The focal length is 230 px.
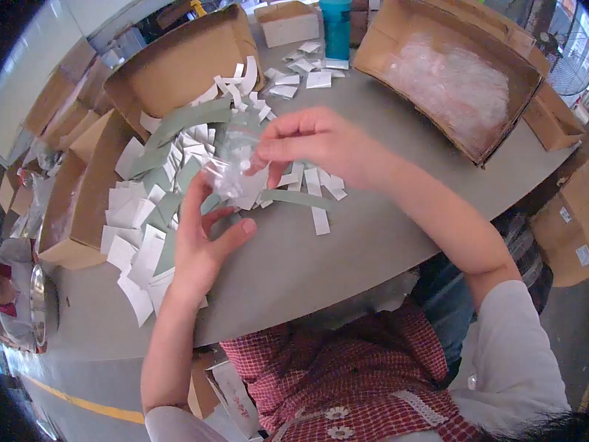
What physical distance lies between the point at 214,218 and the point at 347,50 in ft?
1.568

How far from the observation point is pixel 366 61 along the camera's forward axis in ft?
1.143

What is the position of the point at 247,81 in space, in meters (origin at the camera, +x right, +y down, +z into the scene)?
(-0.112, -0.313, 0.432)

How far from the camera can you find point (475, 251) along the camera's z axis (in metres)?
0.205

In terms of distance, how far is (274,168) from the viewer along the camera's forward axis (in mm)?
243

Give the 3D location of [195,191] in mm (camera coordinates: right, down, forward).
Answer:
(-110, -33, 232)

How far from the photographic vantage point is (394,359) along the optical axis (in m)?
0.338

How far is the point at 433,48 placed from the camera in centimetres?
28.1

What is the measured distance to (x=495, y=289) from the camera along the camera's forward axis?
17.9cm

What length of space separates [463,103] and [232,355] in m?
0.667

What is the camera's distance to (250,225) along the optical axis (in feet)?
0.831

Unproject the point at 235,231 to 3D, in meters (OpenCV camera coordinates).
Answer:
(-0.066, 0.011, 0.250)

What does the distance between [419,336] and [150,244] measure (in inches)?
20.61

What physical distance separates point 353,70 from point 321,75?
0.256 ft

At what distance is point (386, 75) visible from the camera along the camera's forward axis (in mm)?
370

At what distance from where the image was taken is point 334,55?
1.401ft
